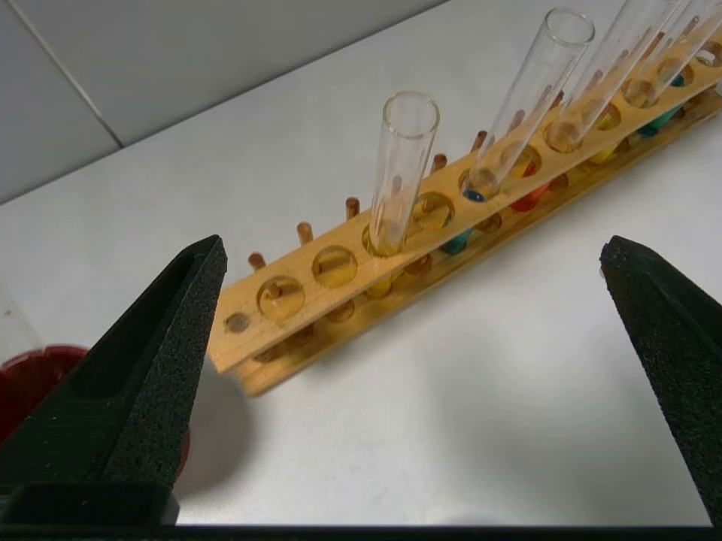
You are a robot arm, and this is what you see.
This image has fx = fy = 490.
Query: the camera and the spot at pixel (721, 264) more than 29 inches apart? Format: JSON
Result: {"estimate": false}
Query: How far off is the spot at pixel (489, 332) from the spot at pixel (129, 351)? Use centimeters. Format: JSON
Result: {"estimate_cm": 26.5}
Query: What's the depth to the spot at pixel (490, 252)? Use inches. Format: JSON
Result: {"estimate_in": 13.1}
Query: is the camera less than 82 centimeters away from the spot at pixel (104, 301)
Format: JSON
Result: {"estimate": true}
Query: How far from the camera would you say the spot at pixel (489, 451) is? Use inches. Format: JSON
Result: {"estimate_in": 11.4}
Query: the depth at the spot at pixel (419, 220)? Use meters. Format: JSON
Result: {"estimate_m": 0.250}
